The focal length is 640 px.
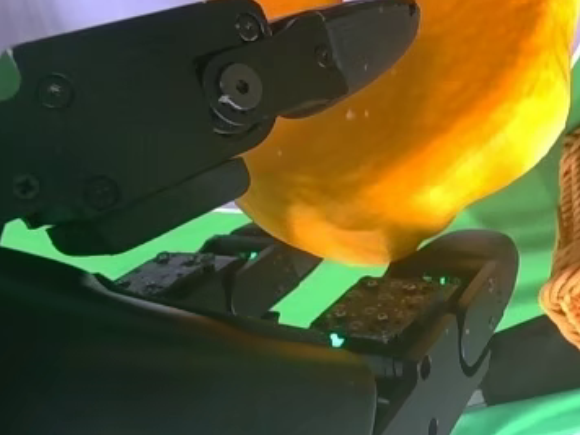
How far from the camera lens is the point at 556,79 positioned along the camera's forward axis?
120 mm

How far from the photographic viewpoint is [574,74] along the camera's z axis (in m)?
0.256

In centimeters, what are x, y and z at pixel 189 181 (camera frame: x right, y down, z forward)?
(-1.2, -0.5, 8.3)

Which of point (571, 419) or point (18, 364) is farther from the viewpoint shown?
point (571, 419)

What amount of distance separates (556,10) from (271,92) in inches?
2.75

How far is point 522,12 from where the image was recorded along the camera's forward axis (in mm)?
119

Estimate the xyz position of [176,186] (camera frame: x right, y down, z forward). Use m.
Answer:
(-0.014, -0.004, 0.082)

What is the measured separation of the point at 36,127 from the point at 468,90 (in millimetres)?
78

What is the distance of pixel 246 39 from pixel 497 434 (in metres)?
0.811

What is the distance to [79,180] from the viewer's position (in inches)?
2.95

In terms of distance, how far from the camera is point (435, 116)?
4.70 inches

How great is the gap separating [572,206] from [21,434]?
0.276m

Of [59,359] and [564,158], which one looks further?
[564,158]

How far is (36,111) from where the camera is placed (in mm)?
71

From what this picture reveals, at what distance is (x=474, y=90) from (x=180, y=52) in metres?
0.062

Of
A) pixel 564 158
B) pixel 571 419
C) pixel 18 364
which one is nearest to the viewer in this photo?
pixel 18 364

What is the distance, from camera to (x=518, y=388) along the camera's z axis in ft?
2.642

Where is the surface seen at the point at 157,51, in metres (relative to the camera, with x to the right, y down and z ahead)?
(-0.015, -0.020, 0.078)

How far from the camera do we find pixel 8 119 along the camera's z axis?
2.75 inches

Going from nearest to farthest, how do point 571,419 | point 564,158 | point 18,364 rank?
point 18,364, point 564,158, point 571,419

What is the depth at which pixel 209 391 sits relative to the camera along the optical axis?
0.208 ft

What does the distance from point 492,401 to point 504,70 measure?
0.787 m
